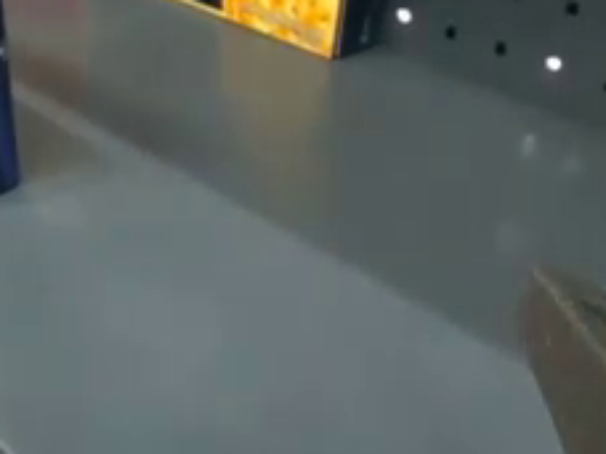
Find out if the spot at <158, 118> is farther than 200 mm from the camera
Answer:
Yes.
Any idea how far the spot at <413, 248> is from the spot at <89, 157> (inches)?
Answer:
5.1 in.
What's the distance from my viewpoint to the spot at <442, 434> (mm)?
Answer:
252 mm.
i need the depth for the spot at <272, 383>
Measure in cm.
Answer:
25.8 cm.
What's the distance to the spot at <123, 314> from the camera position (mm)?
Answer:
274 mm.
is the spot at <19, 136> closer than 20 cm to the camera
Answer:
No.
